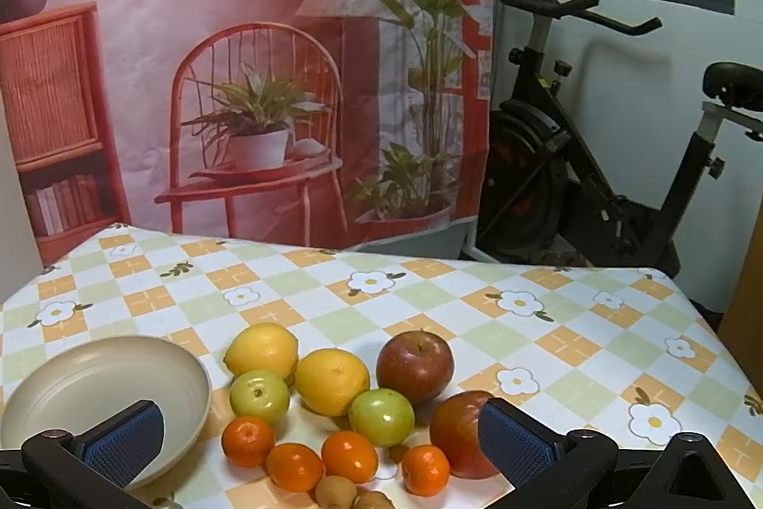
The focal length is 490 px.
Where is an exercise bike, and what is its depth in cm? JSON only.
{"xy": [532, 199], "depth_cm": 136.6}
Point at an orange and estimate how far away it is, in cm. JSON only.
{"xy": [348, 455], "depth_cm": 32.5}
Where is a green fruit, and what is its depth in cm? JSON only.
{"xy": [380, 414], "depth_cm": 34.6}
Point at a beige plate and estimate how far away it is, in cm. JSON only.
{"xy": [91, 381], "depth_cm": 42.7}
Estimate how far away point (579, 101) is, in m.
1.380
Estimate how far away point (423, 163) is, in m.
1.294
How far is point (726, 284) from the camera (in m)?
1.055
